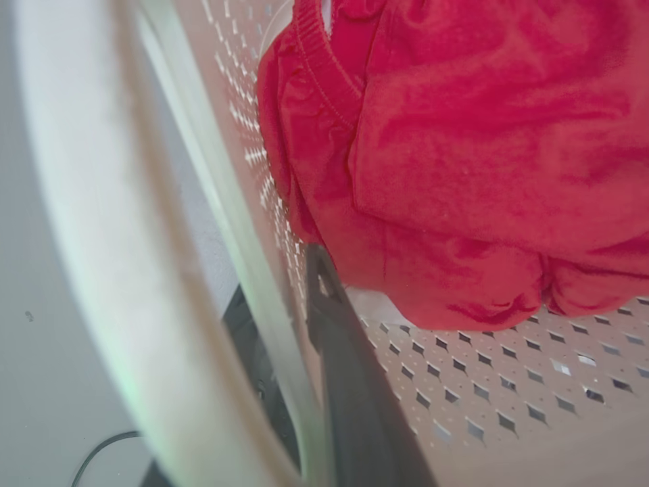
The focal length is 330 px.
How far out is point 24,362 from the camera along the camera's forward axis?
36.0 cm

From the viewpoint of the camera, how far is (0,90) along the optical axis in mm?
350

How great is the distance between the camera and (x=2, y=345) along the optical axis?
0.350 m

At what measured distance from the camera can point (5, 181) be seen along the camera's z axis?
14.15 inches

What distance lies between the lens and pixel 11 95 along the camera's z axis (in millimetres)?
352
